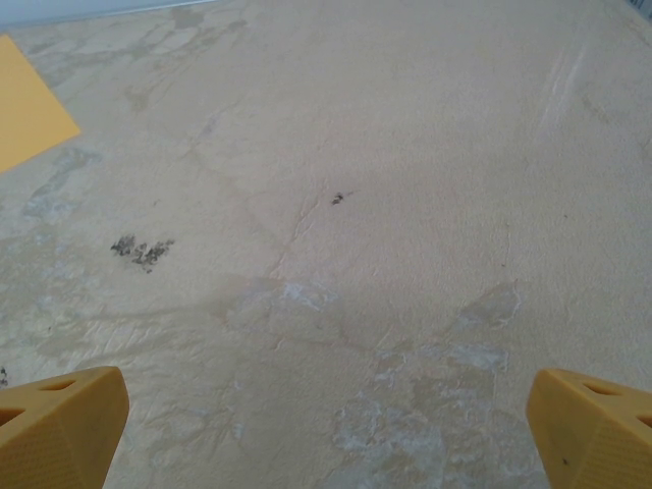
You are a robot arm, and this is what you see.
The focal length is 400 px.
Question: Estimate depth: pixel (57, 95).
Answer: 286 mm.

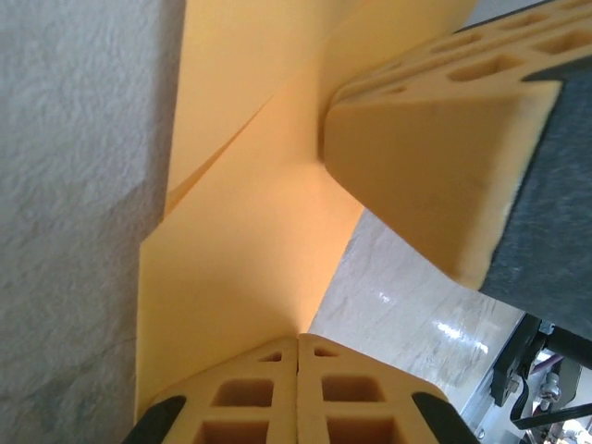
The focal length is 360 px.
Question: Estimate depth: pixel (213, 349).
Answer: 72 mm.

